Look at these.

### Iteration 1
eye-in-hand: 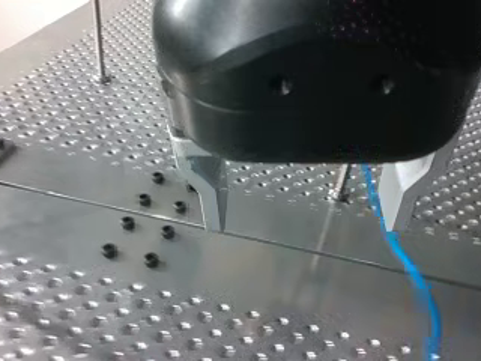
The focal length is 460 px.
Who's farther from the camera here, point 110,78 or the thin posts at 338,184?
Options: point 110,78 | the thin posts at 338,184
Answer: point 110,78

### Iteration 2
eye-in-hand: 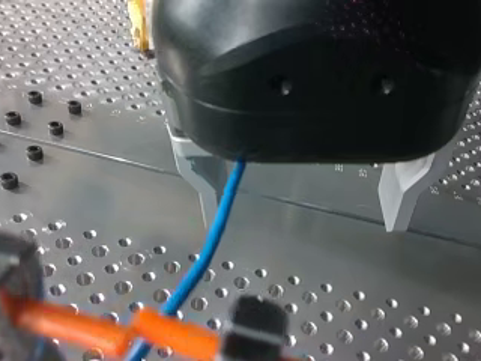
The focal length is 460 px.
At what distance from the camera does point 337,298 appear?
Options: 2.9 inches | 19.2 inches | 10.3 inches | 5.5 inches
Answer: 10.3 inches
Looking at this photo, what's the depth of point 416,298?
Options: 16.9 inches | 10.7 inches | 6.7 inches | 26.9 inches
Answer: 10.7 inches

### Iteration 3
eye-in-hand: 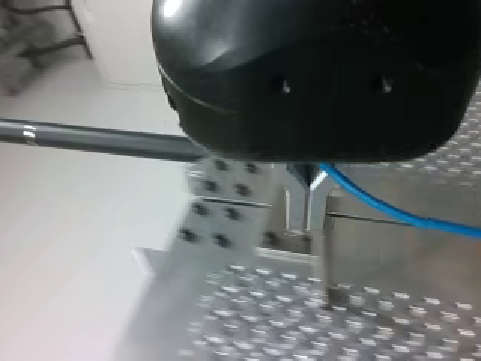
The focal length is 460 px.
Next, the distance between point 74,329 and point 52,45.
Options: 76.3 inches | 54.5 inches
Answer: 54.5 inches
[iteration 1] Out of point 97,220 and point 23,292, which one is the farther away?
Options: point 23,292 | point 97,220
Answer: point 97,220
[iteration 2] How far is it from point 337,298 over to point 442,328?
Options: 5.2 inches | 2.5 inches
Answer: 2.5 inches
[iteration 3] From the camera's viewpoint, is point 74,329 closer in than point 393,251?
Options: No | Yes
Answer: No
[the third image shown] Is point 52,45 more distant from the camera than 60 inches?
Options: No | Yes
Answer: Yes
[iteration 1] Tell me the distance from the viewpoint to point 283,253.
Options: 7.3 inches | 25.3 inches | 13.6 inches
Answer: 13.6 inches
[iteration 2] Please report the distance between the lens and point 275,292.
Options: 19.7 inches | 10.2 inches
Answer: 10.2 inches
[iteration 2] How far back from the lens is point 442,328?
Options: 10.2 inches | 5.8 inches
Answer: 10.2 inches
